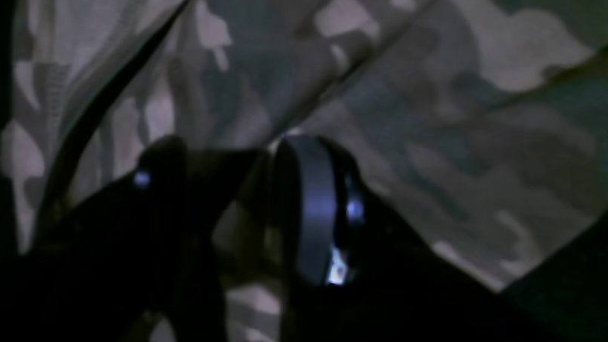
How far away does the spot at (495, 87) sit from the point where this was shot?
That's 0.134 meters.
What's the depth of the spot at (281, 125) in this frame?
About 0.125 meters.
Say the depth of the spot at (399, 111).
About 0.130 meters from the camera.
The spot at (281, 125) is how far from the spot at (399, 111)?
I'd say 0.036 meters.
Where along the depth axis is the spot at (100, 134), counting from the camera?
Around 0.130 meters.
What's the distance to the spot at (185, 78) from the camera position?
The camera is 0.131 meters from the spot at (185, 78).
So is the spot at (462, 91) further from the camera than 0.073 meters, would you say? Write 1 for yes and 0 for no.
1
